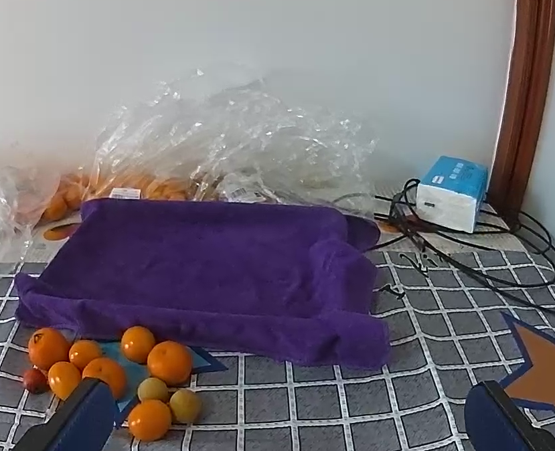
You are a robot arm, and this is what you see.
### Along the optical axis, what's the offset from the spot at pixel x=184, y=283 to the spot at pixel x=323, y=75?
Roughly 16.7 cm

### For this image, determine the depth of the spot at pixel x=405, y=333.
Roughly 37.3 cm

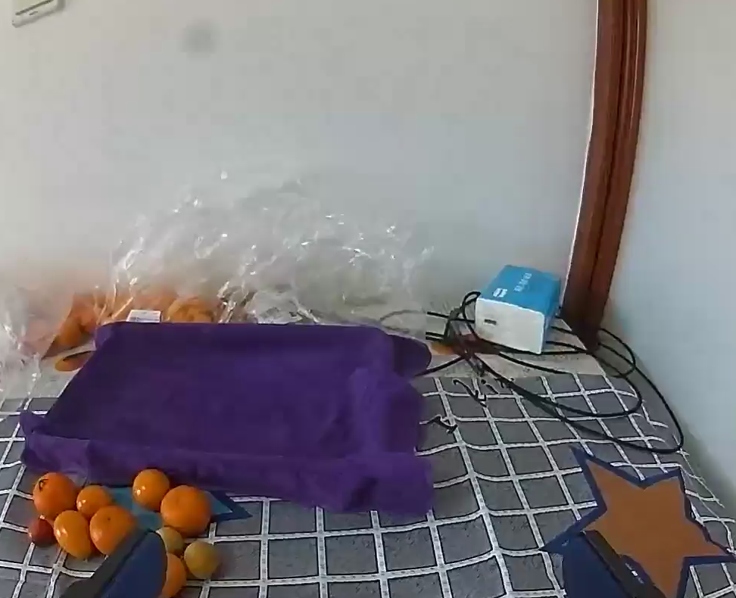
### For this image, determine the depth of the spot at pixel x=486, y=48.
Roughly 56.8 cm

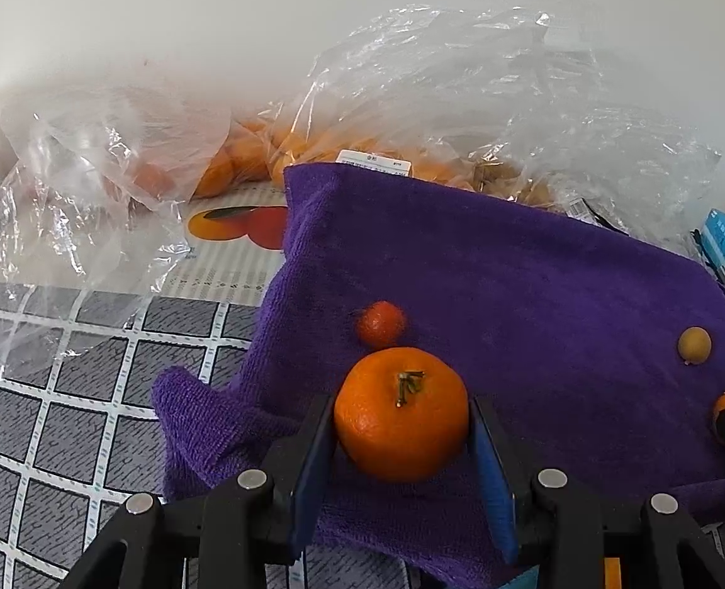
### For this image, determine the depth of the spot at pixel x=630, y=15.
Roughly 25.7 cm

